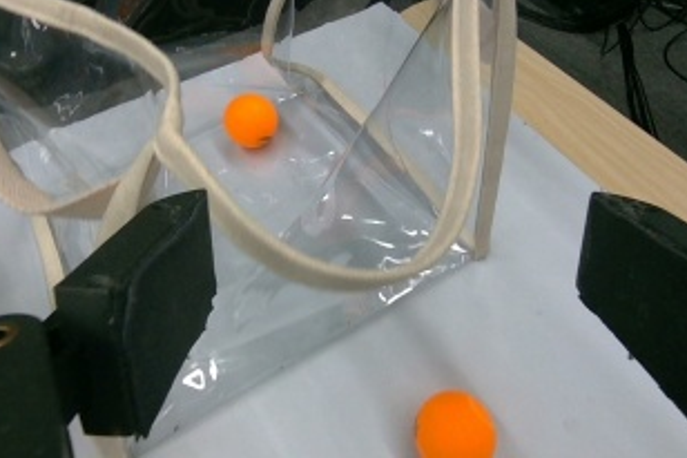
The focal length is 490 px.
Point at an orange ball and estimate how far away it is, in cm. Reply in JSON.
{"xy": [453, 434], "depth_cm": 22.8}
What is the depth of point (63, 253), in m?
0.322
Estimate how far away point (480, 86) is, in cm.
16.0
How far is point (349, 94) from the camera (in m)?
0.413
